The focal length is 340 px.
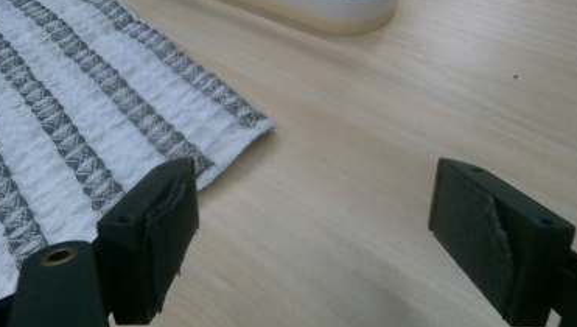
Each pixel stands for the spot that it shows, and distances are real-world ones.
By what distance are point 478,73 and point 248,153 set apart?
131 millimetres

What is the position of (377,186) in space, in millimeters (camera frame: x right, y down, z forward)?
(39, 10, 150)

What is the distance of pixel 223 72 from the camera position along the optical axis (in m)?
0.20

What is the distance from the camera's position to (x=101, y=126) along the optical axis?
0.18 meters

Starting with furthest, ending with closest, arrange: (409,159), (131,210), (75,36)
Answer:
(75,36) → (409,159) → (131,210)

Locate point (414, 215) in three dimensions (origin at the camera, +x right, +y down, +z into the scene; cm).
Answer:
(5.2, 2.2, 14.2)

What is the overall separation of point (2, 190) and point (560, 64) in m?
0.30

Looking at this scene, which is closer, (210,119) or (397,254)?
(397,254)

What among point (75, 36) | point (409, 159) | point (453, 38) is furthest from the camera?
point (75, 36)

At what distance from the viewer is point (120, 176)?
163 millimetres

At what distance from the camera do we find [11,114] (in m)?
0.19

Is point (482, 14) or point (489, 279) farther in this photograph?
point (482, 14)

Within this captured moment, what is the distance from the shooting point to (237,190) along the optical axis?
0.15 metres

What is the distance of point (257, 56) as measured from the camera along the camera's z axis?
0.20m

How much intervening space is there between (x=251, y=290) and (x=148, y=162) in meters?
0.08

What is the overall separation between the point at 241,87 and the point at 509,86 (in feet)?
0.47

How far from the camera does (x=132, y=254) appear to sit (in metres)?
0.06

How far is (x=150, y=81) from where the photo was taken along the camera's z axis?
200 millimetres

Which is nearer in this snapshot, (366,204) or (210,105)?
(366,204)

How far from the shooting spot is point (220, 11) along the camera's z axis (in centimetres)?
23.5

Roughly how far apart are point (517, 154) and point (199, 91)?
163 millimetres

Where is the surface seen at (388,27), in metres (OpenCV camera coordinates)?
(0.063, -0.086, 0.212)

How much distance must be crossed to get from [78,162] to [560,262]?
19.1 centimetres
